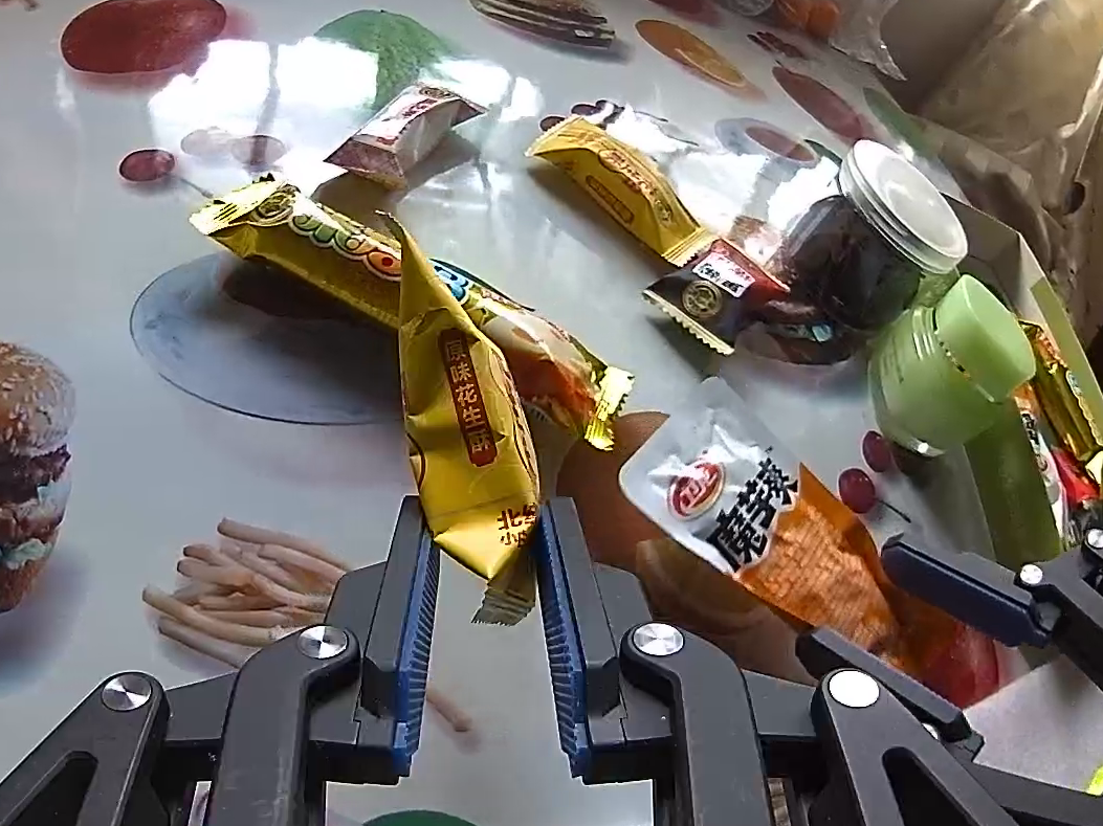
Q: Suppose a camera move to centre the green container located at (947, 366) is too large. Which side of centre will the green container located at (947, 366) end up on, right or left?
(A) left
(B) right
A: (A)
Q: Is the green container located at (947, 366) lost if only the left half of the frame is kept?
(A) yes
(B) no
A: (A)
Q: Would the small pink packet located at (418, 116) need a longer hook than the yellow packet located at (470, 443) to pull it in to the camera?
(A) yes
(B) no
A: (A)
